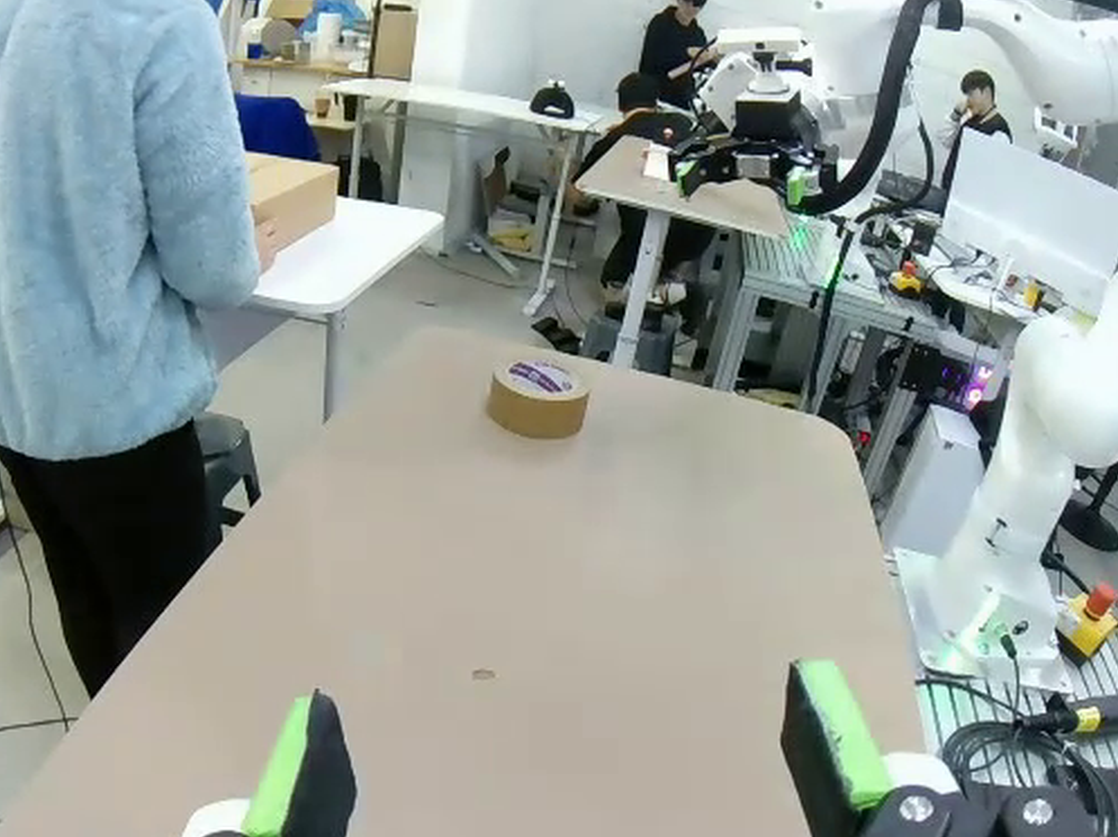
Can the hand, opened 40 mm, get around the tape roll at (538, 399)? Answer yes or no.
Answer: No
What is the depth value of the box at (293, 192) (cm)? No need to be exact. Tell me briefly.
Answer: The camera sees the box at (293, 192) at a depth of 125 cm.
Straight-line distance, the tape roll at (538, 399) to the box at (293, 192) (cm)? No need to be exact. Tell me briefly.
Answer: Going straight from the tape roll at (538, 399) to the box at (293, 192) covers 66 cm.
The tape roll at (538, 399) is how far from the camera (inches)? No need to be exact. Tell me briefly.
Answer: Along the camera's viewing axis, the tape roll at (538, 399) is 34 in out.
